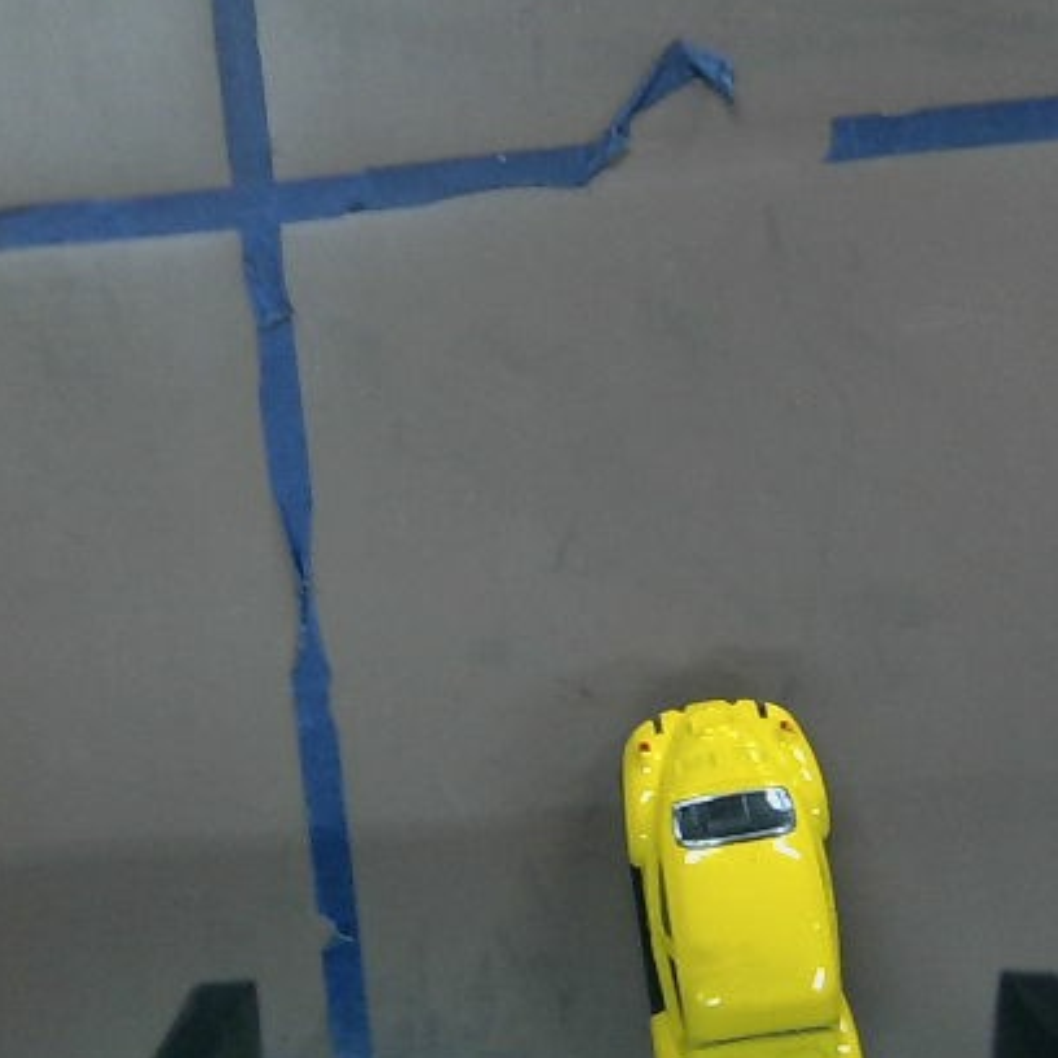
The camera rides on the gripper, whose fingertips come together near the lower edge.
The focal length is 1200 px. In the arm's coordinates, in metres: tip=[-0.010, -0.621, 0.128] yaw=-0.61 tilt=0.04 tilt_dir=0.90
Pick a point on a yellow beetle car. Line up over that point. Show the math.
Yellow beetle car: at (724, 792)
Going straight down, the gripper lands at: (582, 781)
Error right in the image ≈ 0.030 m
Error up in the image ≈ 0.004 m
Image right, in the arm's axes = (cos(yaw), sin(yaw)) = (cos(-0.61), sin(-0.61)) = (0.820, -0.573)
Image up, in the arm's axes = (-sin(yaw), cos(yaw)) = (0.573, 0.820)
Move = error right · image right + error up · image up = 0.030 · (0.820, -0.573) + 0.004 · (0.573, 0.820) = (0.027, -0.014) m
New position = tip + move = (-0.010, -0.621) + (0.027, -0.014) = (0.017, -0.635) m
Length of the move = √(0.027² + (-0.014)²) = 0.030 m
Lined up already (within 0.02 m)? 0.030 ≥ 0.02, so no
